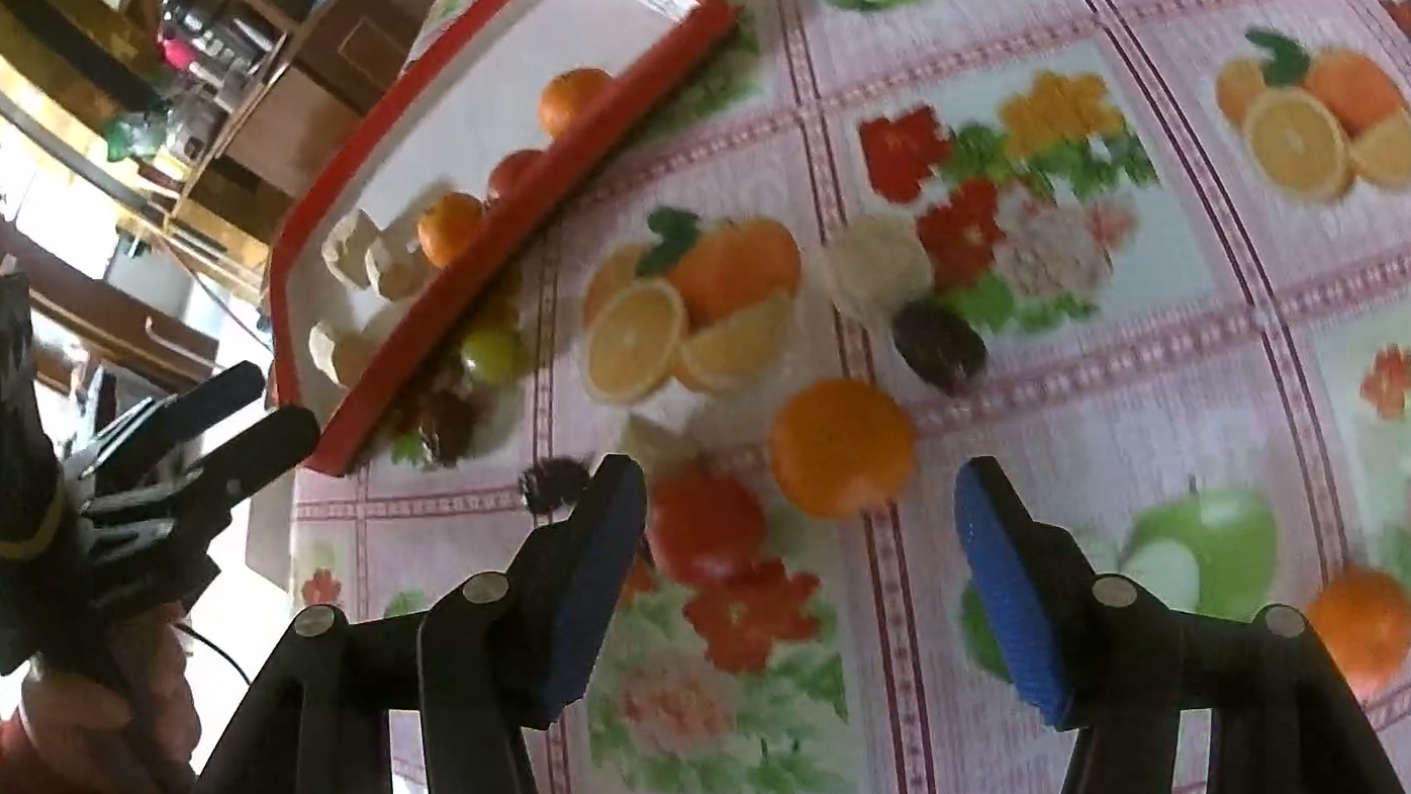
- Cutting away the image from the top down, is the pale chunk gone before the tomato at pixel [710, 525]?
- yes
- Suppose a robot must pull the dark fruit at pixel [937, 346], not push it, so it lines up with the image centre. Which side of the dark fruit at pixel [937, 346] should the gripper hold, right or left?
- left
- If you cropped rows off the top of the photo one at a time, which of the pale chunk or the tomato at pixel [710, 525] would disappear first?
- the pale chunk
